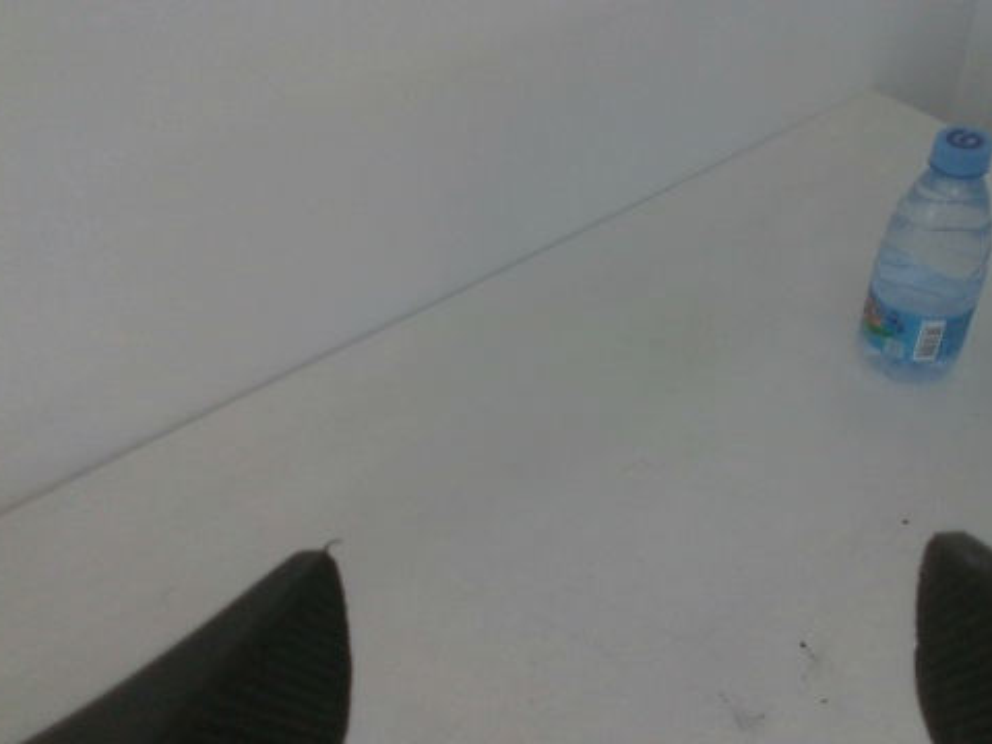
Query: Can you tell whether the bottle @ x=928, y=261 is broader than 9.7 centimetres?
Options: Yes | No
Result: No
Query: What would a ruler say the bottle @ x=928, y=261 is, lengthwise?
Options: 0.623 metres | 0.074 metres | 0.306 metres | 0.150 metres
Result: 0.150 metres
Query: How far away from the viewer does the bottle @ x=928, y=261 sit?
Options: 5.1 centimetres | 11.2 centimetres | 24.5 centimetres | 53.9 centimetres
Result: 53.9 centimetres
